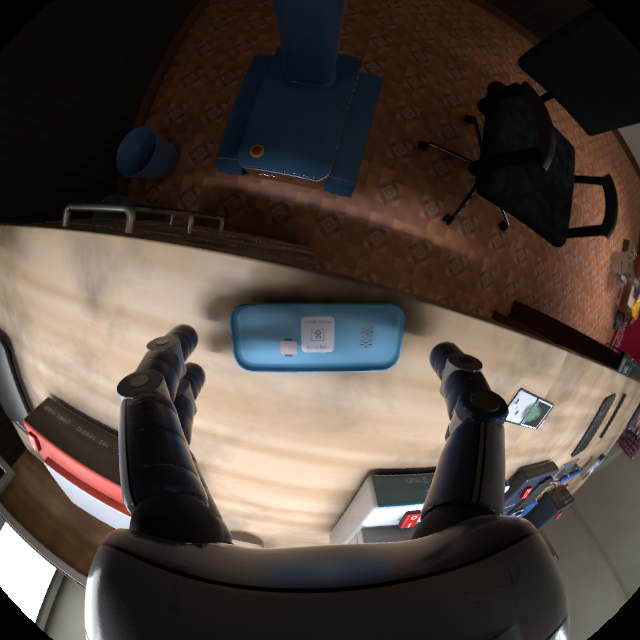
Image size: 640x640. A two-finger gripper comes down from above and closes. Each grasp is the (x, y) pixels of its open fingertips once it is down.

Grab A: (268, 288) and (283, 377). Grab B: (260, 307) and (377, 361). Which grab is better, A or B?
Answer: A

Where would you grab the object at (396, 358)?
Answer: [[316, 382], [319, 282]]

